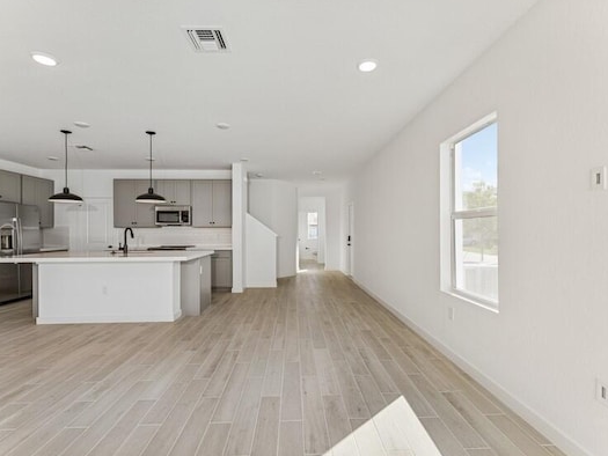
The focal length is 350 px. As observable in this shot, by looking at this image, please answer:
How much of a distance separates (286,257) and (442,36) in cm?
748

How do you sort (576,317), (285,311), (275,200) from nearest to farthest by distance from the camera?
(576,317) < (285,311) < (275,200)

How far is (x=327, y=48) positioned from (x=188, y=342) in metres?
3.27

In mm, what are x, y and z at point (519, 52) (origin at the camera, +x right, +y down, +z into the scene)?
(1432, -1166, 2314)

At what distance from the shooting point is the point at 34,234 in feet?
21.9

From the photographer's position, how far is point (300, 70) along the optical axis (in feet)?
9.90

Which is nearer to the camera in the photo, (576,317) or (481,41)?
(576,317)

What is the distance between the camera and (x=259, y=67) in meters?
2.98

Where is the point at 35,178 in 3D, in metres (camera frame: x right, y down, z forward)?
(-5.36, -0.98, 6.96)

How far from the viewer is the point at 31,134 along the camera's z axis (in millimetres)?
4972

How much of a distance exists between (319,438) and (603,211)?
76.9 inches

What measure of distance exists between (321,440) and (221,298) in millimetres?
4860

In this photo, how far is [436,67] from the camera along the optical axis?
2966 mm

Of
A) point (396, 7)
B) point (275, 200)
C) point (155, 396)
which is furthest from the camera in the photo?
point (275, 200)

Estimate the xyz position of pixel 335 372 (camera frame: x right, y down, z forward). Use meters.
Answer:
(0.27, 1.25, 3.01)

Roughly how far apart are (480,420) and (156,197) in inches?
200

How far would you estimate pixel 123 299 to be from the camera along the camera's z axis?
4.72 meters

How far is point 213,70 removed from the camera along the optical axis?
303cm

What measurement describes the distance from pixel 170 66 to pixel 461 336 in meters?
3.44

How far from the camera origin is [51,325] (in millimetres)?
4564

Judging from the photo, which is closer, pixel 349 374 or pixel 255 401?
pixel 255 401

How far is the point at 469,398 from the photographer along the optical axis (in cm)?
250

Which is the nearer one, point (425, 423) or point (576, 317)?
point (576, 317)
